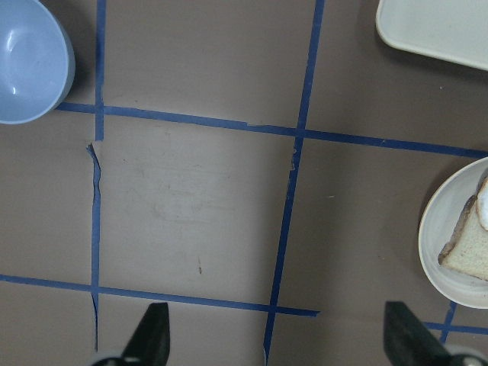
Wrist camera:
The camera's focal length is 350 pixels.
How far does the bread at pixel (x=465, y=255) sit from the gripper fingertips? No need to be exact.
I'd put it at 38 centimetres.

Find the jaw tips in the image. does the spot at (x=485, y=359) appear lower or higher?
In the image, the spot at (x=485, y=359) appears lower than the jaw tips.

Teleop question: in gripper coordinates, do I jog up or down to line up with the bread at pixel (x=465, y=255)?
For pointing at the bread at pixel (x=465, y=255), the required vertical shift in gripper coordinates is down.

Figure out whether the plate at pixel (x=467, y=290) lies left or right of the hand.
I'm going with right.

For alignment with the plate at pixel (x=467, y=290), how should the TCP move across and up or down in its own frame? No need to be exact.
Move the gripper 27 centimetres right and 11 centimetres down.

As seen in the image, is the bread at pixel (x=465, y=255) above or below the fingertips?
The bread at pixel (x=465, y=255) appears above the fingertips in the image.

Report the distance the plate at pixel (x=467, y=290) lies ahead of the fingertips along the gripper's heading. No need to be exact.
Roughly 29 centimetres.

